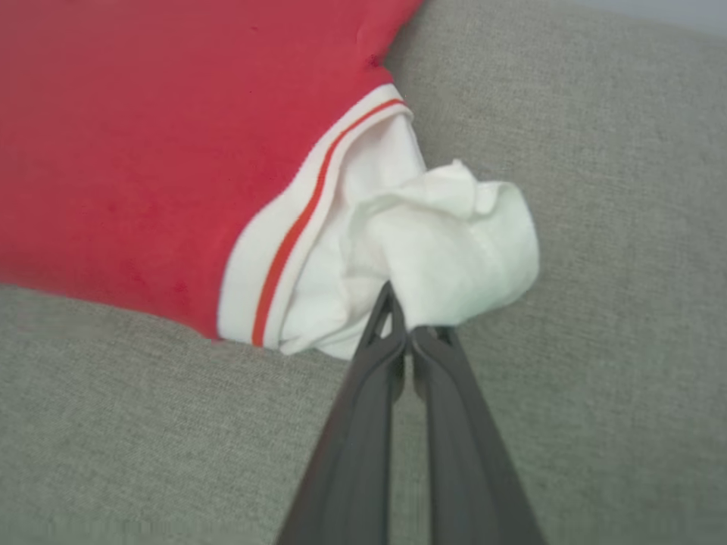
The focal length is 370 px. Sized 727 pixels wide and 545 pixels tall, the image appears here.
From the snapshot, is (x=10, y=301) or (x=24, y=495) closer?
(x=24, y=495)

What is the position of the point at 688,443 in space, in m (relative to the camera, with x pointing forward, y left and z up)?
(0.123, -0.121, -0.065)

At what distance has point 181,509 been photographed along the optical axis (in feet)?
0.446

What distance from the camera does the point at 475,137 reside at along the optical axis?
17.2 centimetres

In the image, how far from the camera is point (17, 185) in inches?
7.17

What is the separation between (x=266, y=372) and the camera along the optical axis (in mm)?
146

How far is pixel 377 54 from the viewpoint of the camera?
0.190 m

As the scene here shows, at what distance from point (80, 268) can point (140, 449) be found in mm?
80

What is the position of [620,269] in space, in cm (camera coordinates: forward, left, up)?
(14.5, -10.9, 0.1)

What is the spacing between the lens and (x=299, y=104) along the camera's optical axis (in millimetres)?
185

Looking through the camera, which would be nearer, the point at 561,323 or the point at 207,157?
the point at 561,323

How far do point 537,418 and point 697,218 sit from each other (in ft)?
0.391

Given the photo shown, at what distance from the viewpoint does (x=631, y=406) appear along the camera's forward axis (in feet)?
0.422

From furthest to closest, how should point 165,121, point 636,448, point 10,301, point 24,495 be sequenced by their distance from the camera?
point 165,121
point 10,301
point 24,495
point 636,448

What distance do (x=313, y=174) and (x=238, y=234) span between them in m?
0.040

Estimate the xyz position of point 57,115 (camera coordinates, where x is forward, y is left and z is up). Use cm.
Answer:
(19.9, 15.8, 8.1)

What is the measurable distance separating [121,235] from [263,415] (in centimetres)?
9.9

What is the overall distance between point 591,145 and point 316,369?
0.536ft

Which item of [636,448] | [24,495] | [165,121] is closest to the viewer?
[636,448]

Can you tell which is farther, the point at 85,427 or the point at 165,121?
the point at 165,121

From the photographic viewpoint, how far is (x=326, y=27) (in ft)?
0.663

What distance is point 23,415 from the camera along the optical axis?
0.153 m

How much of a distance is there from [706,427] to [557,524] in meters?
0.069
